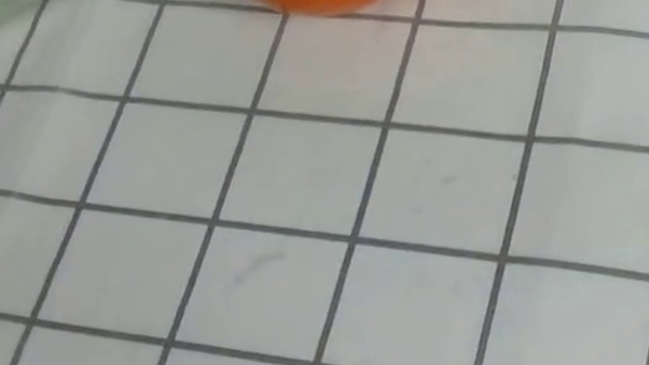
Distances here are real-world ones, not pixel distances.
* **spatial distance the spot at (231, 216) to the spot at (26, 272):** 7 centimetres
* **the spot at (231, 216) camera depth:** 37 centimetres
* **farther from viewpoint the spot at (511, 284) vs the spot at (77, 177):** The spot at (77, 177)
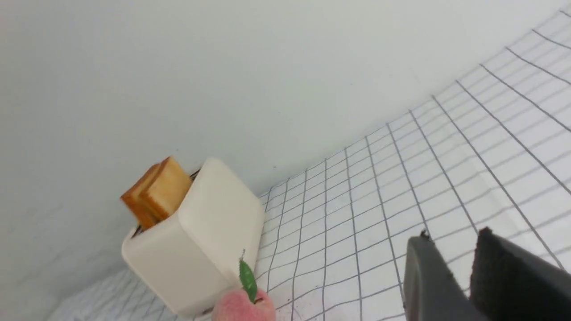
* **spatial distance the spot at (501, 243) to the spot at (323, 59):** 70 centimetres
* **the spot at (232, 269) camera depth:** 56 centimetres
* **farther from viewpoint the spot at (136, 305) vs the spot at (501, 243):** The spot at (136, 305)
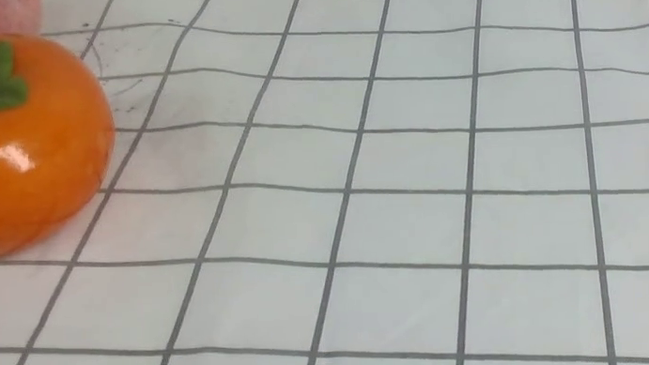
* **spatial distance the spot at (364, 53) to the spot at (333, 302):** 16 centimetres
* **the spot at (364, 53) camera depth:** 41 centimetres
* **farther from viewpoint the spot at (393, 284) vs the spot at (600, 132):** The spot at (600, 132)
